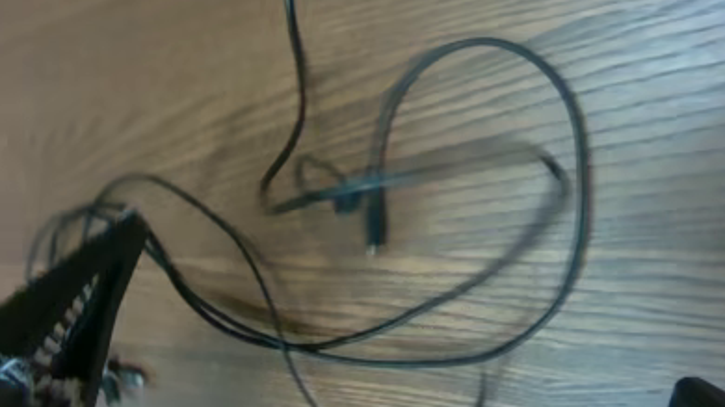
The camera depth at pixel (326, 383) is 42 cm.
The vector from pixel (672, 354) to pixel (409, 251) has a length of 15 cm.
The distance between the camera and pixel (590, 15) comes out to 30 cm.
The z-distance from the camera to pixel (675, 346) is 30 cm.
The segment joining pixel (590, 15) and pixel (675, 346) has a length of 17 cm.
In camera coordinates, pixel (344, 393) has a depth of 41 cm.
From the lens, pixel (409, 251) is about 37 cm away.
Pixel (326, 383) lies at a distance from pixel (320, 147) of about 16 cm.
